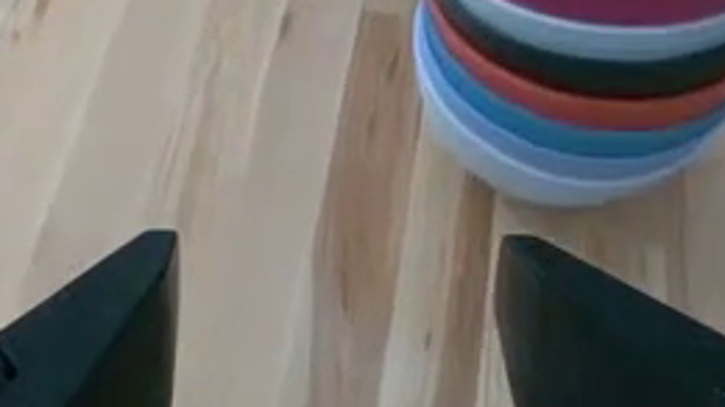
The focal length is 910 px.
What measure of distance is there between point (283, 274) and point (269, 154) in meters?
0.068

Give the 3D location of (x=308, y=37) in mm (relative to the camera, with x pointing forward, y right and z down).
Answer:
(514, -32, -96)

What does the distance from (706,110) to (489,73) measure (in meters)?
0.086

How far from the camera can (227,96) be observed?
1.607 feet

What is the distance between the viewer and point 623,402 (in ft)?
0.267

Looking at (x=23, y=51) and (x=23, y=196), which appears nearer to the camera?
(x=23, y=196)

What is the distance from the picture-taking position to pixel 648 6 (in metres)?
0.311

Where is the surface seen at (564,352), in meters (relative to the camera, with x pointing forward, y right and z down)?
(0.092, 0.019, 0.014)

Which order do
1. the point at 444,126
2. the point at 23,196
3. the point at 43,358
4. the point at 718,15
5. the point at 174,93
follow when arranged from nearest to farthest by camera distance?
the point at 43,358, the point at 718,15, the point at 444,126, the point at 23,196, the point at 174,93

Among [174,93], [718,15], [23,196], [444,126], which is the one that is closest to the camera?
[718,15]

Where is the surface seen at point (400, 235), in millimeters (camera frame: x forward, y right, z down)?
(466, 18, 15)

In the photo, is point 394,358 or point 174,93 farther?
point 174,93

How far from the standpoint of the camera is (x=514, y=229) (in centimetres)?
47.5

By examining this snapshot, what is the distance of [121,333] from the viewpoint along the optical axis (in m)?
0.077

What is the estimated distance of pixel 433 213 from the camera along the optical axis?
18.62 inches

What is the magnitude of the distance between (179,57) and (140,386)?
1.424 feet

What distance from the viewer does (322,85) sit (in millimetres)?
501

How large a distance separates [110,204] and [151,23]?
11.8 centimetres

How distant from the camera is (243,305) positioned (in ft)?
1.437

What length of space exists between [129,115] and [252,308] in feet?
0.417

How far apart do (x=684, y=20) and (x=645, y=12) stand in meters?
0.014

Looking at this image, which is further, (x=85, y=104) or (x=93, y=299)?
(x=85, y=104)

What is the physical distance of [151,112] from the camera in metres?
0.480
